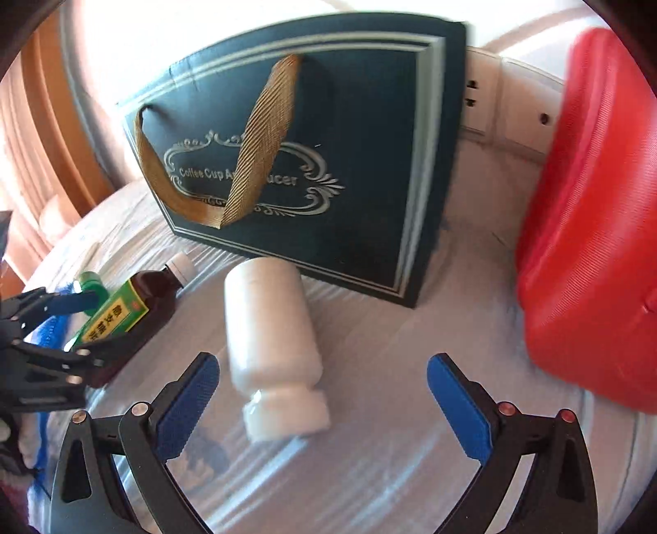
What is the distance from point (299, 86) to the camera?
85mm

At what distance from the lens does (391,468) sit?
4.09 inches

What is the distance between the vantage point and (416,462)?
104 mm

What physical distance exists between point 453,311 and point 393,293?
0.05 m

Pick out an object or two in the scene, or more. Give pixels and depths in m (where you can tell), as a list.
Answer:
- red case (596, 230)
- white pill bottle (273, 341): 0.116 m

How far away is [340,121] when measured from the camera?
0.09 m

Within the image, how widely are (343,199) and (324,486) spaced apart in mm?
153

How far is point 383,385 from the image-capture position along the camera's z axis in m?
0.13

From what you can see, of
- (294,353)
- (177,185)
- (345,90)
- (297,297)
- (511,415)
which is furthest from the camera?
(177,185)

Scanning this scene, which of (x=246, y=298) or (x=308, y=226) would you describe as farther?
(x=308, y=226)

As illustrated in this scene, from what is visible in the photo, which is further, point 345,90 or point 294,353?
point 294,353

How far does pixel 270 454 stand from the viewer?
0.375 ft

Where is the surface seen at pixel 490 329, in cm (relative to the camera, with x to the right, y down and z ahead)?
(11.5, 3.4, 14.5)

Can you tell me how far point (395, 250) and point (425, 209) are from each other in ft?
0.11

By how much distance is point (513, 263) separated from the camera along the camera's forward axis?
0.583 feet

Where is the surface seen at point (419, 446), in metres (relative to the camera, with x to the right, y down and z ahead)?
(0.052, 0.090, 0.109)

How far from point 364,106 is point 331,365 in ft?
0.45

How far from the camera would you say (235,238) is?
0.644 feet
